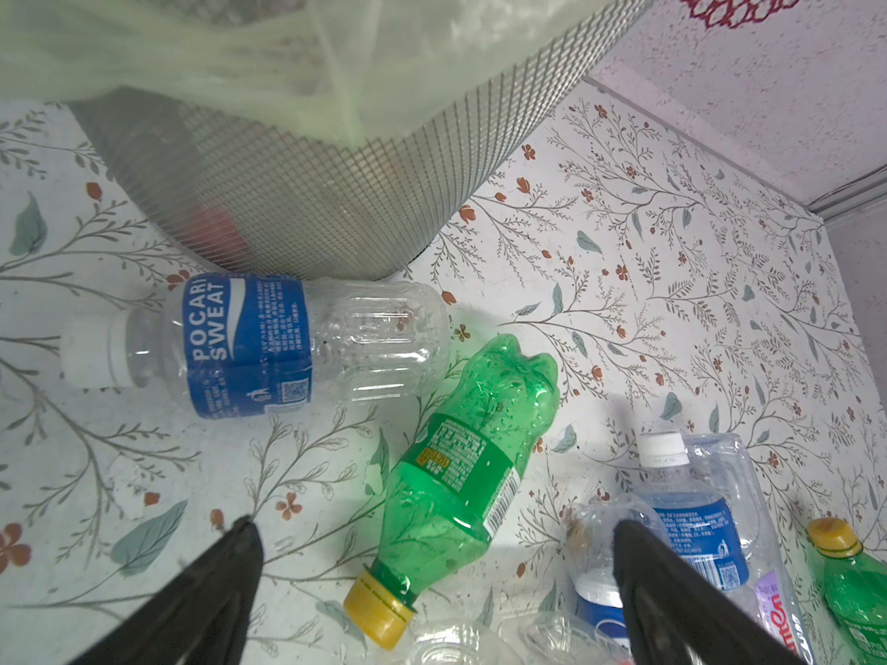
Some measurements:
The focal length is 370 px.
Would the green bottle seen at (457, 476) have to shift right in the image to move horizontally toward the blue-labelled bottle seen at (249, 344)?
no
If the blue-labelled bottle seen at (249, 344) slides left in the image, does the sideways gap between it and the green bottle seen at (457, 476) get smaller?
no
